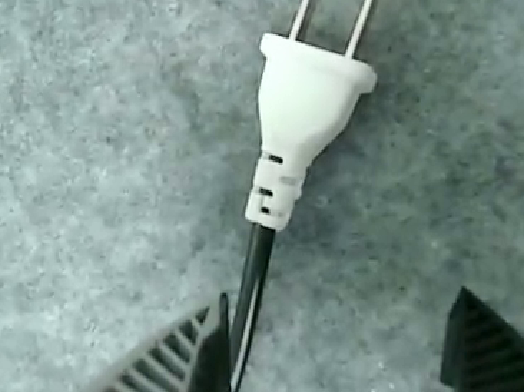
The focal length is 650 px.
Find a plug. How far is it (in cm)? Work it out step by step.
Pixel: (311, 86)
Edge pixels: (258, 99), (353, 107)
Apparent span = √((353 − 258)² + (107 − 99)²) = 95 px
Real span ≈ 2.0 cm
Depth = focal length × real span / apparent span = 650 × 2.0 / 95 = 13.7 cm
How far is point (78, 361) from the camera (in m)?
0.159
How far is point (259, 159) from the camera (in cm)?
13.7
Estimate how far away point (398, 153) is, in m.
0.140
